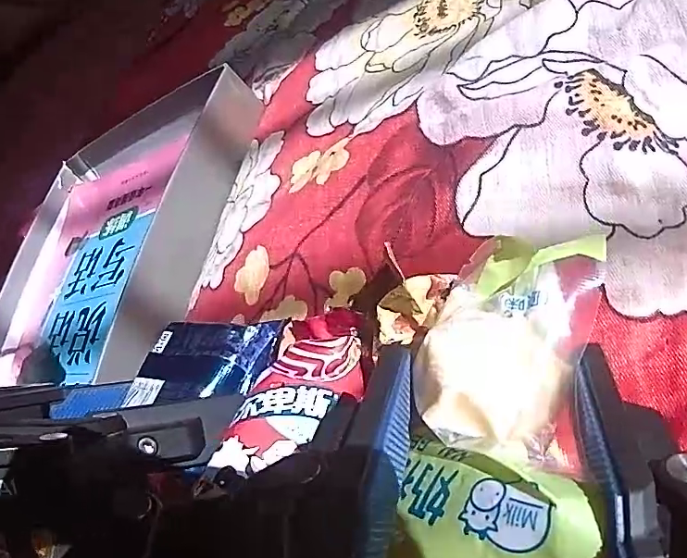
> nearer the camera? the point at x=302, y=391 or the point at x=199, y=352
The point at x=302, y=391.
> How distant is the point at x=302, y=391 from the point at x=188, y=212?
6.2 inches.
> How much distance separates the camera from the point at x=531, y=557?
3.3 inches.
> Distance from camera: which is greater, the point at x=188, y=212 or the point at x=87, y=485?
The point at x=188, y=212.
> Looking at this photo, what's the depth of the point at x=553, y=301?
4.4 inches.
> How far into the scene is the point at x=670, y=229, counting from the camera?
5.0 inches.
